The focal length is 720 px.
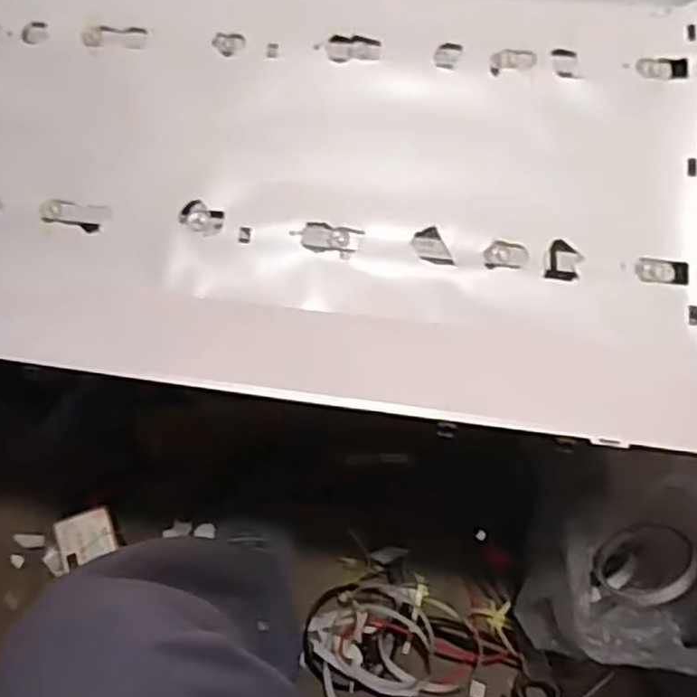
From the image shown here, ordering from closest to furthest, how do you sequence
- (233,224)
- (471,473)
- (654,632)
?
(233,224) → (654,632) → (471,473)

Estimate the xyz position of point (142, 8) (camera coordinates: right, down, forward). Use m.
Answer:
(-0.171, -0.283, 0.566)

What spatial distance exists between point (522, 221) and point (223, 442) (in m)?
0.38

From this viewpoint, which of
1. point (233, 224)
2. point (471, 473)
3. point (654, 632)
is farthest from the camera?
point (471, 473)

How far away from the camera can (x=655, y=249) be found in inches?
21.11

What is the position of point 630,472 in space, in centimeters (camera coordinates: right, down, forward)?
(22.2, 9.7, 63.1)

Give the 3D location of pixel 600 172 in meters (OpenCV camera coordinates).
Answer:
(0.180, -0.130, 0.548)

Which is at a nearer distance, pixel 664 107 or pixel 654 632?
pixel 664 107

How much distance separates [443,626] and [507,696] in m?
0.08

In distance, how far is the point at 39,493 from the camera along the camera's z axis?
0.72m

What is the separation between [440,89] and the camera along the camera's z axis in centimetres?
55.8

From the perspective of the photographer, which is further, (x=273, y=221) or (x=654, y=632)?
(x=654, y=632)

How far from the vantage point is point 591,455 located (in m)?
0.63

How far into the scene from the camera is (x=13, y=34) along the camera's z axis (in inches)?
22.19

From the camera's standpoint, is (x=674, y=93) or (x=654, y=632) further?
(x=654, y=632)

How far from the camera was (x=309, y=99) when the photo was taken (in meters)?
0.55

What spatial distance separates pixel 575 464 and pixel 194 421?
0.36 metres

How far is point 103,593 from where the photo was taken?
0.33 meters

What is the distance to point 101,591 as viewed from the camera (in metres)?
0.33

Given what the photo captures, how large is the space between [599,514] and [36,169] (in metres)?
0.54

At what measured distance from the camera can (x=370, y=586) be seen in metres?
0.75

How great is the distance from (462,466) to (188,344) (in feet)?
1.16

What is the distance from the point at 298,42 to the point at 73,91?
18.9 centimetres
